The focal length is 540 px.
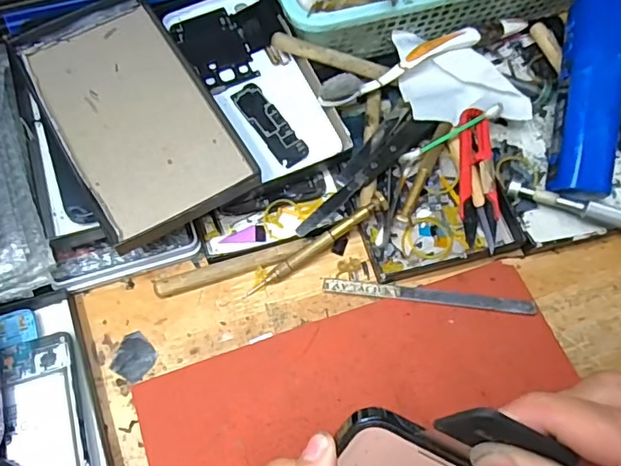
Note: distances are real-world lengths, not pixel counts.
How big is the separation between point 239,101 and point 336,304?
0.16m

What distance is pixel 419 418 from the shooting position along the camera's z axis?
0.32 metres

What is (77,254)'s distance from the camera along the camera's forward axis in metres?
0.34

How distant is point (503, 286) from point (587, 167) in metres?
0.09

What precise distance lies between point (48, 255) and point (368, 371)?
20.4cm

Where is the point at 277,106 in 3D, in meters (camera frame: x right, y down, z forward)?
(-0.024, -0.090, 0.387)

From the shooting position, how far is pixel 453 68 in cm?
40.5

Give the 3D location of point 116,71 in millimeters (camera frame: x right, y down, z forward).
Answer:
(-130, -107, 354)

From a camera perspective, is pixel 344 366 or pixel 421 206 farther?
pixel 421 206

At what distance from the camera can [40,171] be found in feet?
1.10

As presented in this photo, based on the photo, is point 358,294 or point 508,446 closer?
point 508,446

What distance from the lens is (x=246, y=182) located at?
1.060 feet

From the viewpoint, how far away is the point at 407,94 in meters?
0.40

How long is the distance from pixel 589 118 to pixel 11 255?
0.36m

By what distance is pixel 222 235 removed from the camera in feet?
1.19

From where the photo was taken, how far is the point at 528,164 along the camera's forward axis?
0.40m

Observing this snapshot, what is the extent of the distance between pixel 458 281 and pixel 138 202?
0.21 metres

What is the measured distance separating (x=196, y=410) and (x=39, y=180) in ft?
0.57

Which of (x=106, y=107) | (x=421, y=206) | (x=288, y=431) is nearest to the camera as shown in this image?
(x=288, y=431)

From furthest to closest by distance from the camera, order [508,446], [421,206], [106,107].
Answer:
[421,206] > [106,107] > [508,446]

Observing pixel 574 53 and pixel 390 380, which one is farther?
pixel 574 53

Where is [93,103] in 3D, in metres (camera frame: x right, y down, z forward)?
(-0.140, -0.084, 0.342)

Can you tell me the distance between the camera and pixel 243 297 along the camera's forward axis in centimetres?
35.1
